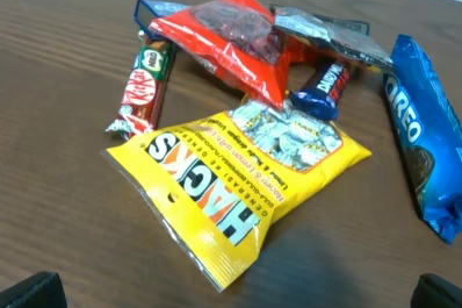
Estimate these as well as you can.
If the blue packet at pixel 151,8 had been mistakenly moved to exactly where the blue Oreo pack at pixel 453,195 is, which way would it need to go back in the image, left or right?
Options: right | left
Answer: left
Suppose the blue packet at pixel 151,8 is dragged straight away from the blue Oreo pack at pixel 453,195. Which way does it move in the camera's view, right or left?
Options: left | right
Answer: left
